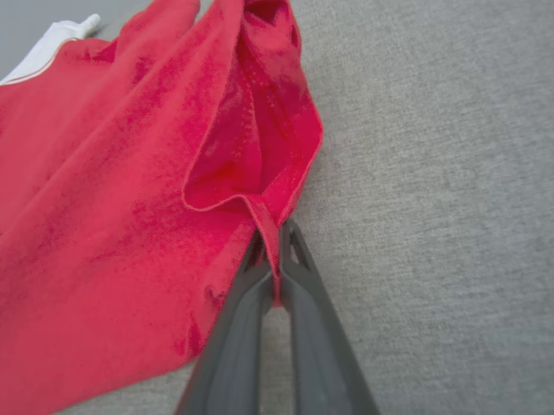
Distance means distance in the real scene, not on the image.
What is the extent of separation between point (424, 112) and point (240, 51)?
8.3 cm

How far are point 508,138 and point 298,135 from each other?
82mm

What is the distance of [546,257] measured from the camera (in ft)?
0.314

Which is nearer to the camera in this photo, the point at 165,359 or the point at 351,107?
the point at 165,359

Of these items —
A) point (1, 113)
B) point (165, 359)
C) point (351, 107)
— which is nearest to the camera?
point (165, 359)

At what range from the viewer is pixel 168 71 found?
0.118 m

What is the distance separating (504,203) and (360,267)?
2.22 inches

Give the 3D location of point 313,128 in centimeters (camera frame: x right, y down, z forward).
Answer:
(1.5, -3.3, 11.9)

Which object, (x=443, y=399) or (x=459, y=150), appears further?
(x=459, y=150)

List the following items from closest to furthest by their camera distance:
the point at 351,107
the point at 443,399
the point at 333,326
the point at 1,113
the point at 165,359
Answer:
the point at 333,326 < the point at 443,399 < the point at 165,359 < the point at 351,107 < the point at 1,113

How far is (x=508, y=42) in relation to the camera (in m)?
0.128

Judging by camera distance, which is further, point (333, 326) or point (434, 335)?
point (434, 335)

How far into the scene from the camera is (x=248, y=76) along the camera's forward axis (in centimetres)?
10.8

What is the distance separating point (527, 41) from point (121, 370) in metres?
0.229

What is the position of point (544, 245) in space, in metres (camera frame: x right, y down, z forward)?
(0.091, 0.013, 0.097)

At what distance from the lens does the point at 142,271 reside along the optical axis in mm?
126

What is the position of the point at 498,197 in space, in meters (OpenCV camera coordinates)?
(0.082, -0.004, 0.106)

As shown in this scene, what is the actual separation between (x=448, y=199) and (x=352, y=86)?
71 millimetres

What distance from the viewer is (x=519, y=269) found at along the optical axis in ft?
0.318

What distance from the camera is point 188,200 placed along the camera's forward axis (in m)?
0.117

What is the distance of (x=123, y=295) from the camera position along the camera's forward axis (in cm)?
12.5

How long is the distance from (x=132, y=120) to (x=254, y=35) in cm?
6.4

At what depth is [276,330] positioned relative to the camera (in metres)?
0.104
